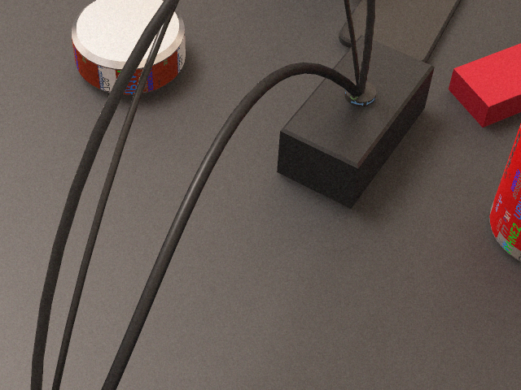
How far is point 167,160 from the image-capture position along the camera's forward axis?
72.0 centimetres

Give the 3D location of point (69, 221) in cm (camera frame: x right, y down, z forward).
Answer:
(-8.5, 1.2, 44.6)

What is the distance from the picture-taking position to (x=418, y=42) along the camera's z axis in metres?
0.795

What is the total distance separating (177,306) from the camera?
0.643 meters

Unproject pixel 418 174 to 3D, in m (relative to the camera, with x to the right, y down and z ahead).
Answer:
(0.113, -0.015, 0.720)

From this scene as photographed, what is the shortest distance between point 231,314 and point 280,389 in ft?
0.201

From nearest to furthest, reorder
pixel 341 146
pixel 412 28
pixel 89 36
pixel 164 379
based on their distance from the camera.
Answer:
pixel 164 379
pixel 341 146
pixel 89 36
pixel 412 28

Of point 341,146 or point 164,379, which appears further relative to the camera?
point 341,146

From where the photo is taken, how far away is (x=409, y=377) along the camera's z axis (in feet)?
2.024

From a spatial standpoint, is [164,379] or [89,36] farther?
[89,36]

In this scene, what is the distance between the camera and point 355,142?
2.209 feet

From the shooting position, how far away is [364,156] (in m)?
0.667

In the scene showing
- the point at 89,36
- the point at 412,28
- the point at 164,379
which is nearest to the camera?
the point at 164,379

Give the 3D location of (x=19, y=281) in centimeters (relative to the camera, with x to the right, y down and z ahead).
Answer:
(-15.6, 5.6, 65.1)

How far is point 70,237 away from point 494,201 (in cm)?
28.8

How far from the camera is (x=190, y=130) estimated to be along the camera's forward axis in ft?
2.423

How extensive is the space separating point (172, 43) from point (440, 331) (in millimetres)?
289

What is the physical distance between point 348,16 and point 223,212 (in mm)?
157

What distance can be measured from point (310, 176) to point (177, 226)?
0.201m

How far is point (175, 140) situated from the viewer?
0.732 metres

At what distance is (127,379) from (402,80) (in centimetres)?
28.4

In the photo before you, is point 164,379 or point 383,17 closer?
point 164,379

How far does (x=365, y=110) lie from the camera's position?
69.2 cm
